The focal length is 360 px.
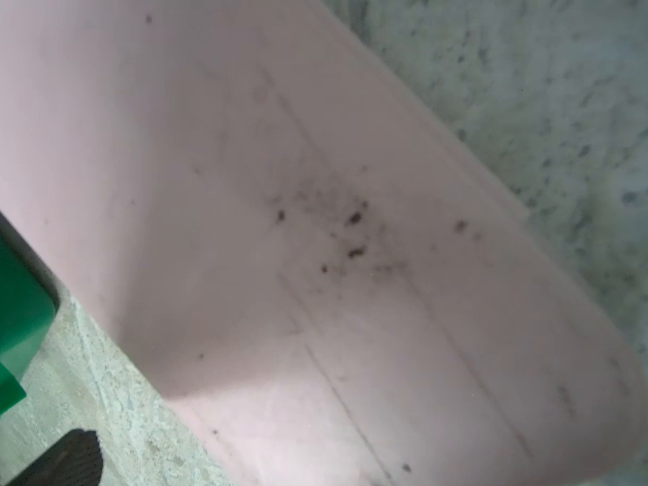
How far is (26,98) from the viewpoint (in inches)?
2.97

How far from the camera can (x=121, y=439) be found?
0.150 meters

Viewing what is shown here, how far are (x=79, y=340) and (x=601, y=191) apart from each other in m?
0.168

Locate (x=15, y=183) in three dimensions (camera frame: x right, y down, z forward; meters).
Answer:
(-0.083, -0.015, 0.084)

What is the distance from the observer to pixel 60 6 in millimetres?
67

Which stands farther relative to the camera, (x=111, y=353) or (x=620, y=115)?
(x=111, y=353)

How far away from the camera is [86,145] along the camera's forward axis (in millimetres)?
76

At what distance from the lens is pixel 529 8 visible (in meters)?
0.070

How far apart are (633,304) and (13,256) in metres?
0.187

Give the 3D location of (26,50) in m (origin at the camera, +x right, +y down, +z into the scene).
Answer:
(-0.067, -0.041, 0.071)

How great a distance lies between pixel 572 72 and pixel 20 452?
0.286 m

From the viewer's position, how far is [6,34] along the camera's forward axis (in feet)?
0.233

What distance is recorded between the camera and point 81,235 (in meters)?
0.085

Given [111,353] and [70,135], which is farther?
[111,353]

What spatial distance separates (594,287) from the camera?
83 mm

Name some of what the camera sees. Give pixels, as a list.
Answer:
- pink pencil case (241, 201)
